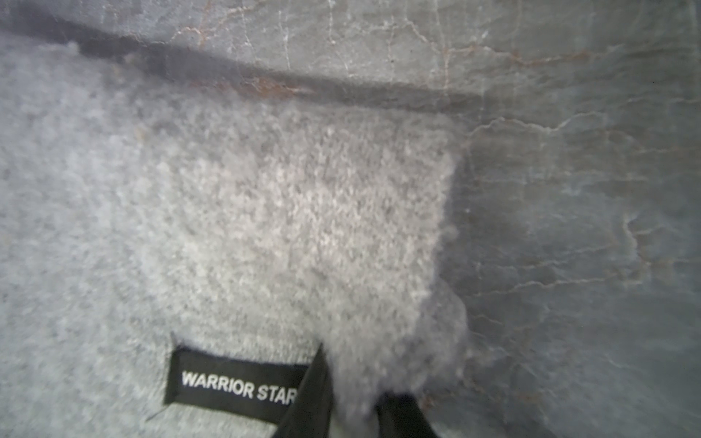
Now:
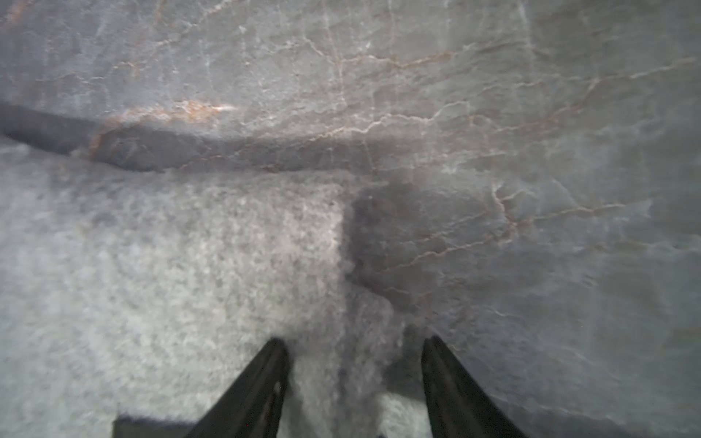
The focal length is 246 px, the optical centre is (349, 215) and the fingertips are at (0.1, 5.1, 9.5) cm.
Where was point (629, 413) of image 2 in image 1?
out of view
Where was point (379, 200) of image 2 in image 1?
[478, 215]
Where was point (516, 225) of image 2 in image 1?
[649, 265]
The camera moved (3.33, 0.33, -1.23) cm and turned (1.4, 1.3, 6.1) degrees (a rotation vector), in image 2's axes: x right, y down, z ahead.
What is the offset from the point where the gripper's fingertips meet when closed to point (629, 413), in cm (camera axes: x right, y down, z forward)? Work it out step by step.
Match in image 1: out of view, so can't triangulate
Depth ~ 8.6 cm
Right of the camera ~ 9.8 cm
Down from the camera ~ 6.5 cm
From the fingertips = (right, down, depth) - fingertips = (9.8, 6.5, 8.6) - (0.1, 5.1, 9.5) = (9.7, 1.4, -0.9) cm
Between the fingers? no
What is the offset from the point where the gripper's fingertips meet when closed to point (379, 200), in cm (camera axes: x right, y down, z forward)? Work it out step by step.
Match in image 1: (478, 215)
Lens distortion: small
Without the rotation = (478, 215) rotated by (-1.4, -1.3, -6.1) degrees = (471, 208)
Parallax in x = 471 - 379 = 92 px
Pixels from centre = 471 - 349 = 122 px
Depth = (focal length * move right - pixels from centre * move ahead) / parallax = (246 * 3.33 - 122 * (-1.23)) / 92 = (819.18 - (-150.06)) / 92 = 969.24 / 92 = 10.5 cm
Right of the camera = (x - centre x) * depth / focal length = (379 - 349) * 10.5 / 246 = 1.3 cm
Down from the camera = (y - centre y) * depth / focal length = (200 - 215) * 10.5 / 246 = -0.6 cm
From the fingertips = (right, down, depth) - fingertips = (1.3, -0.6, 10.5) - (0.1, 5.1, 9.5) = (1.2, -5.7, 1.0) cm
Between the fingers? no
